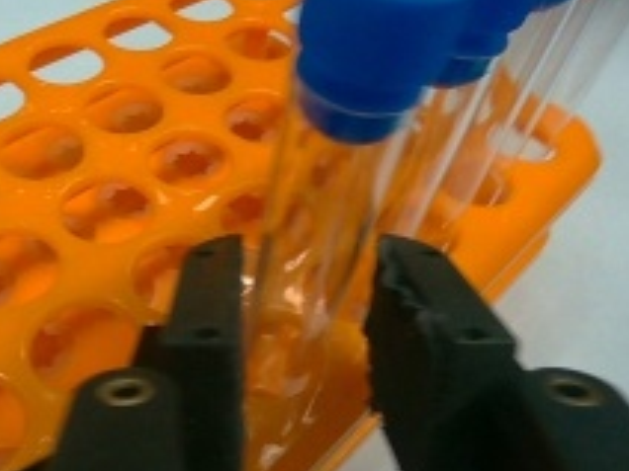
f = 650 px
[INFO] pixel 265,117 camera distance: 6.3 inches
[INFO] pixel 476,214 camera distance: 5.7 inches
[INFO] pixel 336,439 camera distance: 3.8 inches
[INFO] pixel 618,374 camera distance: 7.3 inches
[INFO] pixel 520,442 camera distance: 2.7 inches
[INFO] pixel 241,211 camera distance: 5.4 inches
